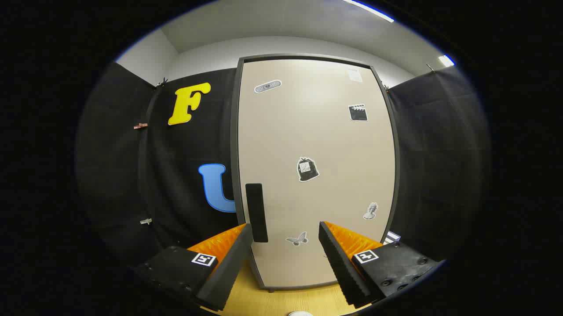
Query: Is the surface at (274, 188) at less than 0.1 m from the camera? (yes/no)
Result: no
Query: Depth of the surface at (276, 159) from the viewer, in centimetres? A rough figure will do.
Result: Estimated at 27 cm.
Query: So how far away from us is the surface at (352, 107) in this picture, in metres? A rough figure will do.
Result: That's 0.27 m.
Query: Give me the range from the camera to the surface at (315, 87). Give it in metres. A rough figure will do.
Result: 0.27 m.
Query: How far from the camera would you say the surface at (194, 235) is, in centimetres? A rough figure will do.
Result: 65 cm.
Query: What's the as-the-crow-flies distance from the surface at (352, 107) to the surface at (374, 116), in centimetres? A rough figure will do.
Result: Around 6 cm, point to point.
